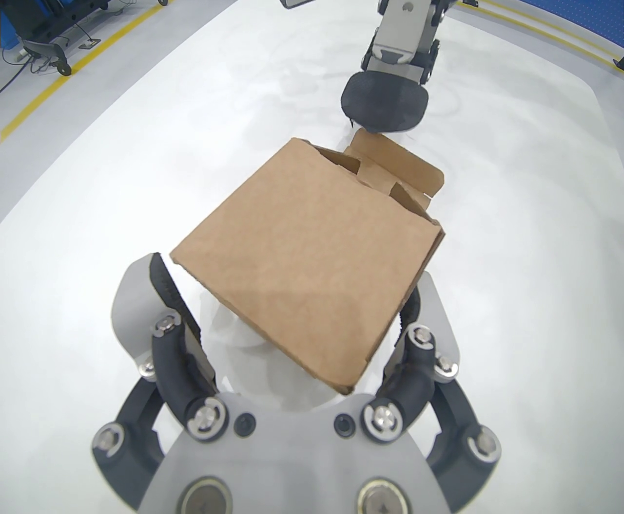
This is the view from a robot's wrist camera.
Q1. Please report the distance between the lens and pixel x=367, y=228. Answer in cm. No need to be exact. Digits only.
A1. 9

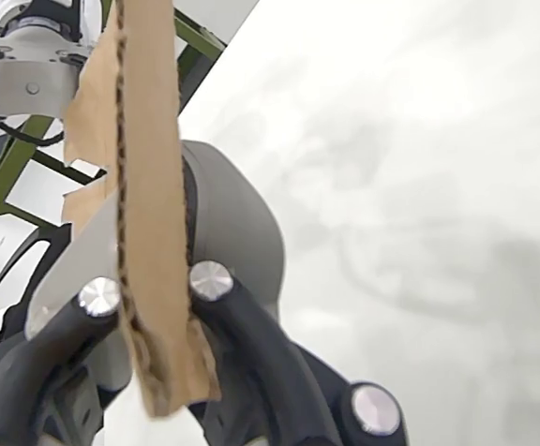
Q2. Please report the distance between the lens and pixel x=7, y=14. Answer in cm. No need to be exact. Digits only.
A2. 29

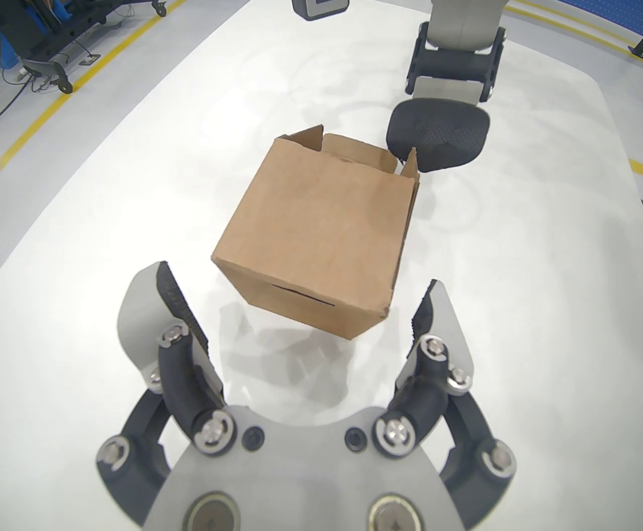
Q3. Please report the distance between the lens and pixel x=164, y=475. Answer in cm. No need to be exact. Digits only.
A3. 6

